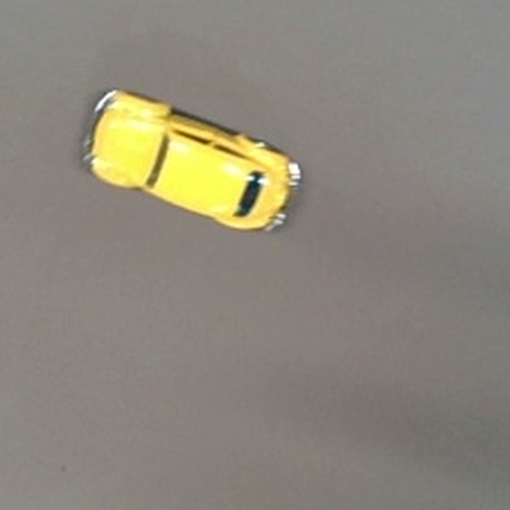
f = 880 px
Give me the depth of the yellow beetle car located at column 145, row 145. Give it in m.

0.446 metres.

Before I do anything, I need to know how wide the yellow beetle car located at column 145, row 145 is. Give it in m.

0.046 metres.

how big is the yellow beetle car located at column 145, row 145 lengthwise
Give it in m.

0.112 metres.

